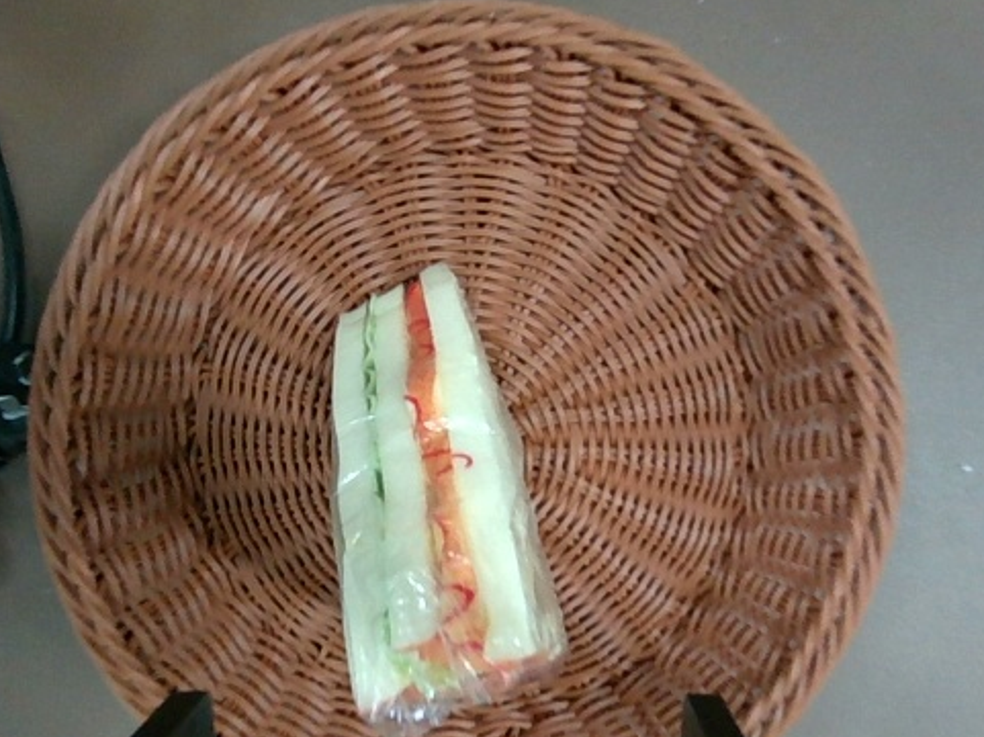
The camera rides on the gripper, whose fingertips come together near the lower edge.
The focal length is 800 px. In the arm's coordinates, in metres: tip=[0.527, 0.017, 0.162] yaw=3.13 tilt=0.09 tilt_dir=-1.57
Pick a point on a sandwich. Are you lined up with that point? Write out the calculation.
Sandwich: pixel (434, 502)
Going straight down, the gripper lands at: (463, 649)
Offset right in the picture ≈ -0.009 m
Offset up in the picture ≈ 0.034 m
Picture right, in the arm's axes = (cos(yaw), sin(yaw)) = (cos(3.13), sin(3.13)) = (-1.000, 0.012)
Picture up, in the arm's axes = (-sin(yaw), cos(yaw)) = (-0.012, -1.000)
Move = offset right × picture right + offset up × picture up = -0.009 × (-1.000, 0.012) + 0.034 × (-0.012, -1.000) = (0.009, -0.034) m
Target = tip + move = (0.527, 0.017) + (0.009, -0.034) = (0.536, -0.017) m
Distance to move = √(0.009² + (-0.034)²) = 0.035 m
Lined up (within 0.02 m)? 0.035 ≥ 0.02, so no
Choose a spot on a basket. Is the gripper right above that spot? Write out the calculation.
Basket: pixel (753, 361)
Going straight down, the gripper lands at: (463, 649)
Offset right in the picture ≈ 0.104 m
Offset up in the picture ≈ 0.075 m
Picture right, in the arm's axes = (cos(yaw), sin(yaw)) = (cos(3.13), sin(3.13)) = (-1.000, 0.012)
Picture up, in the arm's axes = (-sin(yaw), cos(yaw)) = (-0.012, -1.000)
Move = offset right × picture right + offset up × picture up = 0.104 × (-1.000, 0.012) + 0.075 × (-0.012, -1.000) = (-0.105, -0.074) m
Target = tip + move = (0.527, 0.017) + (-0.105, -0.074) = (0.422, -0.057) m
Distance to move = √((-0.105)² + (-0.074)²) = 0.128 m
Lined up (within 0.02 m)? 0.128 ≥ 0.02, so no
